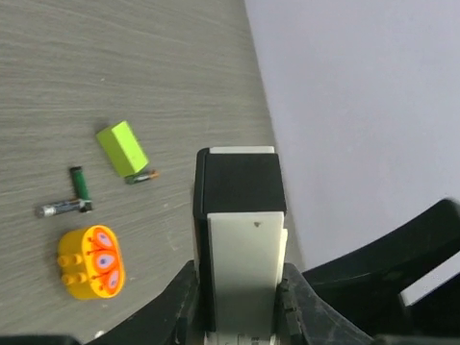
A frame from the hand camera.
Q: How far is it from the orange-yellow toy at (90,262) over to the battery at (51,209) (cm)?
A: 5.6 centimetres
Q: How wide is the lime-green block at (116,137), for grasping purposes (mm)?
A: 32 millimetres
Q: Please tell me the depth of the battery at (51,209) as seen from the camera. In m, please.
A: 0.350 metres
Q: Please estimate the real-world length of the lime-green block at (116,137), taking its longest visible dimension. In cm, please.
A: 5.0 centimetres
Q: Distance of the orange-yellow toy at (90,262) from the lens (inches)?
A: 13.7 inches
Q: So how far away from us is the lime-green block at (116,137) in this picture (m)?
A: 0.408 metres
